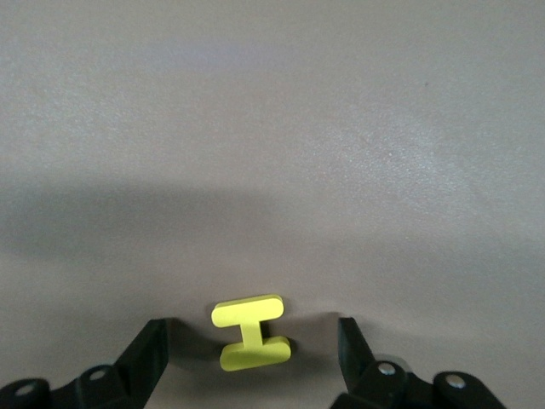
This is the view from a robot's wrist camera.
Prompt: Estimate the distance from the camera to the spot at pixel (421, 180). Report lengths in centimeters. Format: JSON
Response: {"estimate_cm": 15.3}

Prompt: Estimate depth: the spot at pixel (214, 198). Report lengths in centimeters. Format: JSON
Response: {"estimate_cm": 15.1}

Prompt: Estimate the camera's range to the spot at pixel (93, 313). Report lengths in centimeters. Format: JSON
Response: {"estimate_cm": 15.3}

